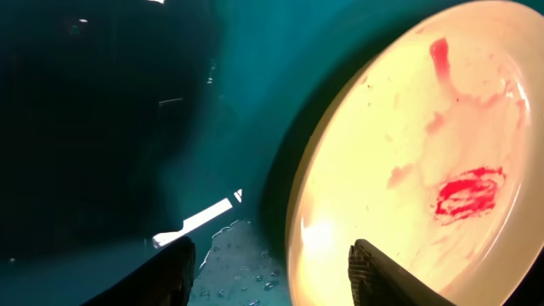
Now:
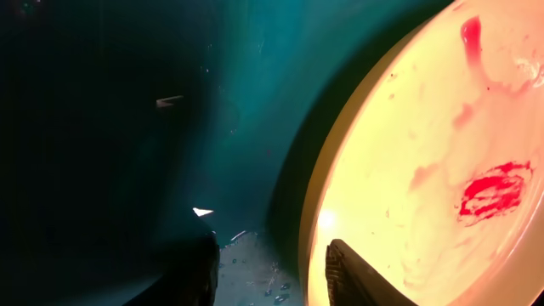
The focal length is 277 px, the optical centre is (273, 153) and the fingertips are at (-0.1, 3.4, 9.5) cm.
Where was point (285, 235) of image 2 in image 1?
[274, 224]
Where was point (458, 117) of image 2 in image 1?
[430, 124]
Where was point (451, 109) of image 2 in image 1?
[424, 116]
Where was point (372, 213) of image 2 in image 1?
[353, 208]
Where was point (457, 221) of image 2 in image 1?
[434, 219]
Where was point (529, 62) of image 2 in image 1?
[495, 78]
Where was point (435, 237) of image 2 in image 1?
[413, 233]
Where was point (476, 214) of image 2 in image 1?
[452, 214]
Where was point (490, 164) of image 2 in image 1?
[463, 168]
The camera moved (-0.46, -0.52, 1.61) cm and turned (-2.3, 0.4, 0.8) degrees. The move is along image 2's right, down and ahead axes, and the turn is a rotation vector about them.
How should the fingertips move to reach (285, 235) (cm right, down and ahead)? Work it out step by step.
In image 1: (274, 224)
Lens distortion: small
Without the rotation = (274, 224) rotated by (2.3, -0.4, -0.8) degrees = (273, 212)
Parallax in y = 212 - 235 = -23 px
Pixels from centre = 212 - 153 = 59 px
Depth = (focal length * move down - pixels from centre * move ahead) / parallax = (277 * (-0.52) - 59 * 1.61) / (-23) = (-144.04 - 94.99) / (-23) = -239.03 / (-23) = 10.4 cm
Right of the camera = (x - centre x) * depth / focal length = (285 - 273) * 10.4 / 277 = 0.5 cm
Down from the camera = (y - centre y) * depth / focal length = (235 - 153) * 10.4 / 277 = 3.1 cm
Offset = (right, down, depth) - fingertips = (0.5, 3.1, 10.4) - (-0.1, 3.4, 9.5) = (0.6, -0.3, 0.9) cm
Between the fingers? maybe
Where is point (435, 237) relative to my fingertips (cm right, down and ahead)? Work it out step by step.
In image 1: (413, 233)
Lens distortion: small
Without the rotation = (413, 233) rotated by (2.3, -0.4, -0.8) degrees = (410, 219)
Parallax in x = 410 - 435 = -25 px
Pixels from centre = 410 - 273 = 137 px
Depth = (focal length * move right - pixels from centre * move ahead) / parallax = (277 * (-0.46) - 137 * 1.61) / (-25) = (-127.42 - 220.57) / (-25) = -347.99 / (-25) = 13.9 cm
Right of the camera = (x - centre x) * depth / focal length = (435 - 273) * 13.9 / 277 = 8.1 cm
Down from the camera = (y - centre y) * depth / focal length = (237 - 153) * 13.9 / 277 = 4.2 cm
Offset = (right, down, depth) - fingertips = (8.1, 4.2, 13.9) - (-0.1, 3.4, 9.5) = (8.2, 0.8, 4.4) cm
Between the fingers? no
